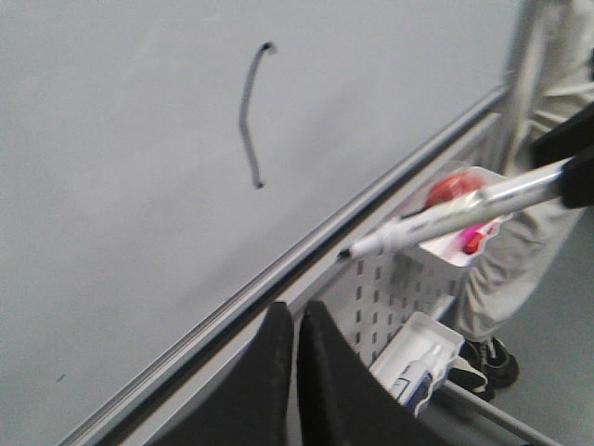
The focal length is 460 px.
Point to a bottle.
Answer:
[415,375]

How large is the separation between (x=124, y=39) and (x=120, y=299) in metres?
0.14

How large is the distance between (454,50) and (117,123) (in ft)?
1.16

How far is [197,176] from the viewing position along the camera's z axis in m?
0.26

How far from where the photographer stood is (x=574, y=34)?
61.1 centimetres

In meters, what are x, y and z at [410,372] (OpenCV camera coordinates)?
(0.153, 0.226, 0.622)

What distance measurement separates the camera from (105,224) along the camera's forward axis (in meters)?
0.23

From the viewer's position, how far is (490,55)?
53.3 centimetres

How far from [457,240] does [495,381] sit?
0.69 m

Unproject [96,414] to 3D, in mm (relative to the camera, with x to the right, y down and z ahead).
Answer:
(-120, 125, 275)

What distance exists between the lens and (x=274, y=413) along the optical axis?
6.7 cm

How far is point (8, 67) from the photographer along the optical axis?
0.579 feet

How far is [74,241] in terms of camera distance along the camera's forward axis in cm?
22.2

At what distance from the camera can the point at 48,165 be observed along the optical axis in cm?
20.1

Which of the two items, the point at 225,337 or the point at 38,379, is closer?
the point at 38,379

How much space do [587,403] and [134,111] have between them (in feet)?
4.07

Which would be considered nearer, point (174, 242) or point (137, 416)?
point (174, 242)

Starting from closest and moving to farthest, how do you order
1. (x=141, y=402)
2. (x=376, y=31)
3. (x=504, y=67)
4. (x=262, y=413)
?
(x=262, y=413)
(x=141, y=402)
(x=376, y=31)
(x=504, y=67)
